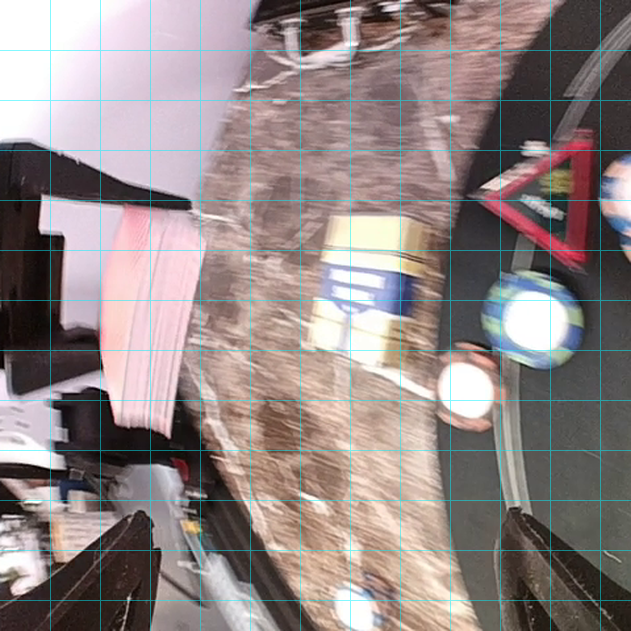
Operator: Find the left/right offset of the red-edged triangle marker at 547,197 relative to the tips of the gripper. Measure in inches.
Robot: Should be 4.1 inches right.
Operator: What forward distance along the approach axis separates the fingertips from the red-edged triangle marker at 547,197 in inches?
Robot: 5.4 inches in the pointing direction.
